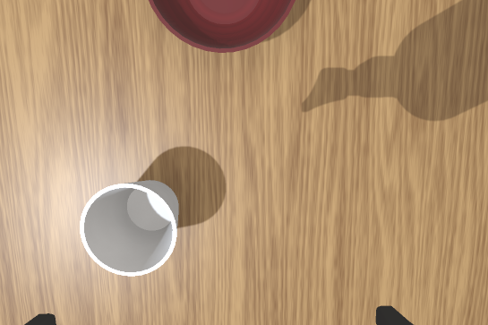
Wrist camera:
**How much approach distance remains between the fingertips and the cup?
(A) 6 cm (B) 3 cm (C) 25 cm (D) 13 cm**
C

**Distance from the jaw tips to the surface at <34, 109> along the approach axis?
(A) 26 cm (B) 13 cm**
A

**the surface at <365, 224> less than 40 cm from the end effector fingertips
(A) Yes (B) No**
A

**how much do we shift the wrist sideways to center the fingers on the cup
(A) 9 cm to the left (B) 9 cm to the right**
A

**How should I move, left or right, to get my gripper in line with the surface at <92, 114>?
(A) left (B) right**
A

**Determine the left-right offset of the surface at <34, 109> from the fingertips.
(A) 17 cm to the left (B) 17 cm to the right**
A

